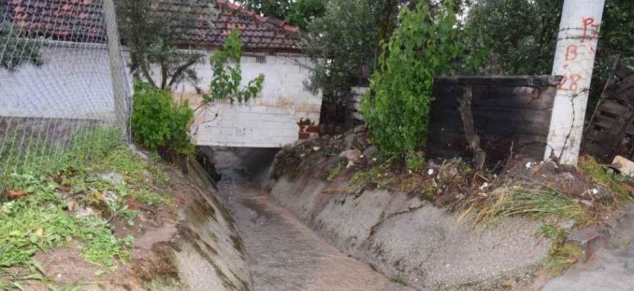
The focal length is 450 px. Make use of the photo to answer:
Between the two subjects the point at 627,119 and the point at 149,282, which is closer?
the point at 149,282

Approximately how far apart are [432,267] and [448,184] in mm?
1365

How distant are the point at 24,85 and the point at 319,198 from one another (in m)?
6.22

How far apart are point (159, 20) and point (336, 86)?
4487 millimetres

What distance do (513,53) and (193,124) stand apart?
7.54m

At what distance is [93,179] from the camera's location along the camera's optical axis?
503 cm

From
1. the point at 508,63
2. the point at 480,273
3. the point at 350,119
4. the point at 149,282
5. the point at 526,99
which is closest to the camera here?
the point at 149,282

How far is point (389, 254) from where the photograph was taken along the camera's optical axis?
6.14m

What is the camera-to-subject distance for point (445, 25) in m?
6.96

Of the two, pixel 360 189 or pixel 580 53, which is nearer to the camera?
pixel 580 53

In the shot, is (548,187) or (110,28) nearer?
(548,187)

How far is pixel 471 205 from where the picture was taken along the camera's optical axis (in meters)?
5.57

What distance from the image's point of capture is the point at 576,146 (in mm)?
5430

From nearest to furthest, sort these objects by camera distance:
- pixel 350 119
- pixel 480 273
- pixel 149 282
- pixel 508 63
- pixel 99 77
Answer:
pixel 149 282, pixel 480 273, pixel 508 63, pixel 99 77, pixel 350 119

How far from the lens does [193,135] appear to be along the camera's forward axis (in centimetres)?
1077

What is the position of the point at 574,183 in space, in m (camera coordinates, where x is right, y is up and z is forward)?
(2.94, -0.44, 5.14)

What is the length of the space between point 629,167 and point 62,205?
6462mm

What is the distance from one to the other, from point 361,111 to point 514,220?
4.12 meters

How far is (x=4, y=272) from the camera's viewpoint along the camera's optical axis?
3.03 metres

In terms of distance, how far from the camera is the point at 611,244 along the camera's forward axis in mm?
4520

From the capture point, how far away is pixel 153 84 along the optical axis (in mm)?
9305

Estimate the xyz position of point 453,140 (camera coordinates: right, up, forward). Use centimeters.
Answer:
(206, 8, 682)

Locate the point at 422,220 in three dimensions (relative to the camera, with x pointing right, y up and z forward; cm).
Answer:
(143, -101, 611)
